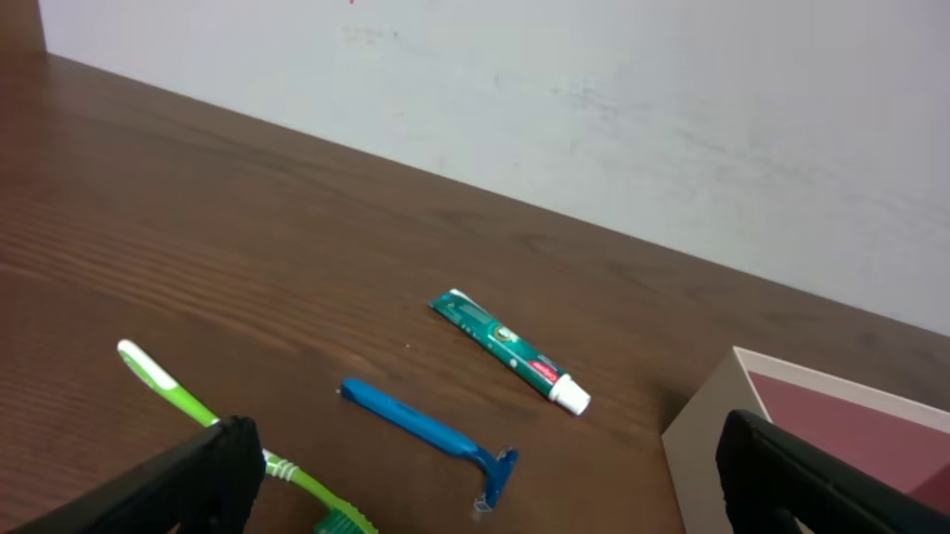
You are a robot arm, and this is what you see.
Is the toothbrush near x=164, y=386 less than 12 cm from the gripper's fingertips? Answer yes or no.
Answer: No.
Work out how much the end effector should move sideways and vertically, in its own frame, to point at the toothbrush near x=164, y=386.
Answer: 17.5 cm left, 10.3 cm down.
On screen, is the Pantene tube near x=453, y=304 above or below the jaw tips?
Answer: Above.
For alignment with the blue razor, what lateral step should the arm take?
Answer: 3.6 cm left.
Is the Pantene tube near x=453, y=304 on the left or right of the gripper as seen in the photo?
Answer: Left.
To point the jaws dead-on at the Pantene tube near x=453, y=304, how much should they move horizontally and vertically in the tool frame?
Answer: 2.1 cm left, 12.5 cm down.
